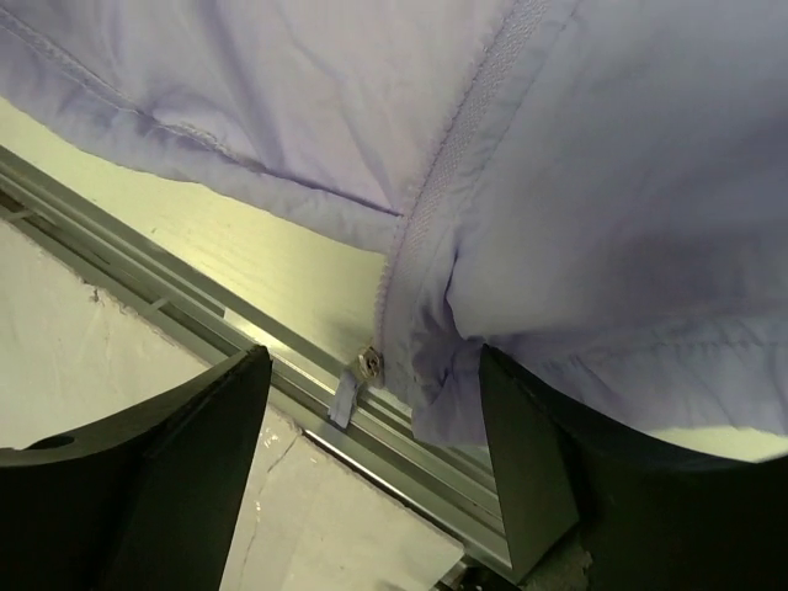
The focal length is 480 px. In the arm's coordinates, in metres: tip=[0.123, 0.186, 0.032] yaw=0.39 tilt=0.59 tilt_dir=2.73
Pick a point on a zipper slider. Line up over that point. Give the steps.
Zipper slider: at (367, 366)
Where the gripper would land: (390, 338)
Offset right in the picture ≈ -0.012 m
Offset up in the picture ≈ -0.020 m
Picture right, in the arm's axes = (cos(yaw), sin(yaw)) = (cos(0.39), sin(0.39)) = (0.925, 0.380)
Picture up, in the arm's axes = (-sin(yaw), cos(yaw)) = (-0.380, 0.925)
Move = offset right × picture right + offset up × picture up = -0.012 × (0.925, 0.380) + (-0.020) × (-0.380, 0.925) = (-0.004, -0.023) m
Target = tip + move = (0.123, 0.186) + (-0.004, -0.023) = (0.119, 0.163) m
Distance to move = √((-0.004)² + (-0.023)²) = 0.023 m
Already lined up (within 0.02 m)? 0.023 ≥ 0.02, so no
